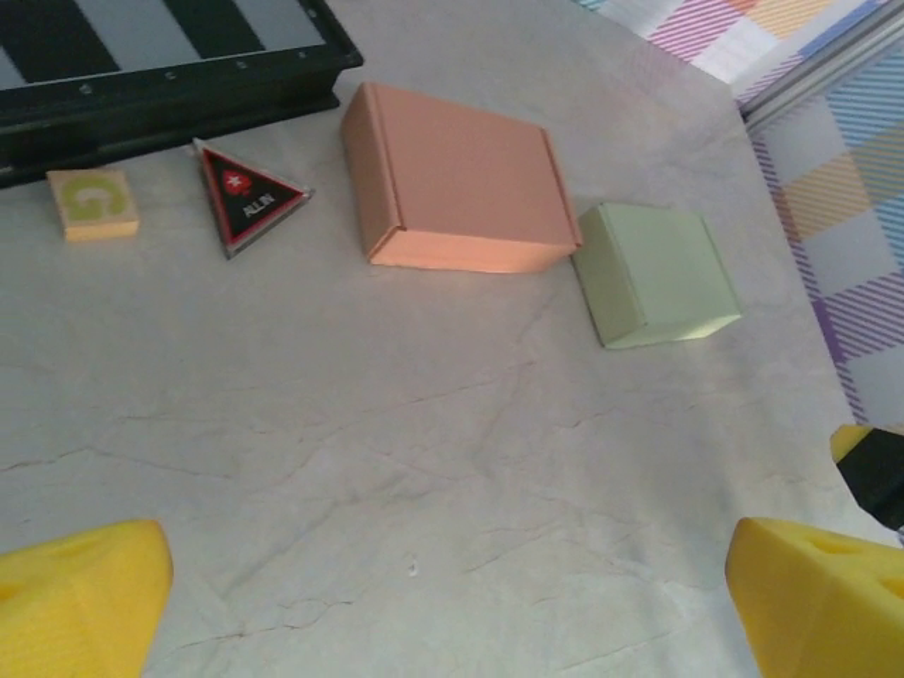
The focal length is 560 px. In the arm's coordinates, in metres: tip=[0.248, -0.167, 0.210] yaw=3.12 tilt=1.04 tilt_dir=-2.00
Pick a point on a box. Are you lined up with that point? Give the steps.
Box: at (459, 189)
Where the gripper would land, going straight down: (201, 590)
Offset right in the picture: about 0.102 m
Offset up in the picture: about 0.226 m
Picture right, in the arm's axes = (cos(yaw), sin(yaw)) = (cos(3.12), sin(3.12)) = (-1.000, 0.022)
Picture up, in the arm's axes = (-sin(yaw), cos(yaw)) = (-0.022, -1.000)
Move = offset right * picture right + offset up * picture up = 0.102 * (-1.000, 0.022) + 0.226 * (-0.022, -1.000) = (-0.107, -0.224) m
Target = tip + move = (0.248, -0.167) + (-0.107, -0.224) = (0.141, -0.391) m
Length of the move = sqrt((-0.107)^2 + (-0.224)^2) = 0.248 m
Lined up (within 0.02 m)? 0.248 >= 0.02, so no
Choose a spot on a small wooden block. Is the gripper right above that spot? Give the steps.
Small wooden block: at (95, 204)
Where the gripper would land, going straight down: (201, 590)
Offset right in the picture: about -0.078 m
Offset up in the picture: about 0.160 m
Picture right, in the arm's axes = (cos(yaw), sin(yaw)) = (cos(3.12), sin(3.12)) = (-1.000, 0.022)
Picture up, in the arm's axes = (-sin(yaw), cos(yaw)) = (-0.022, -1.000)
Move = offset right * picture right + offset up * picture up = -0.078 * (-1.000, 0.022) + 0.160 * (-0.022, -1.000) = (0.074, -0.162) m
Target = tip + move = (0.248, -0.167) + (0.074, -0.162) = (0.322, -0.329) m
Length of the move = sqrt(0.074^2 + (-0.162)^2) = 0.178 m
Lined up (within 0.02 m)? 0.178 >= 0.02, so no
